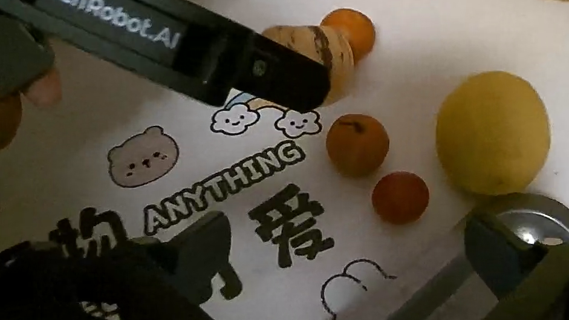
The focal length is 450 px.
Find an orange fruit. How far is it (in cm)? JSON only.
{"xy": [358, 143], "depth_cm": 20.6}
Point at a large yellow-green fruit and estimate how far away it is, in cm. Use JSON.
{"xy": [492, 123], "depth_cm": 18.8}
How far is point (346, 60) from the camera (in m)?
0.225
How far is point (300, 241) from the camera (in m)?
0.193
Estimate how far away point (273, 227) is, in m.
0.196
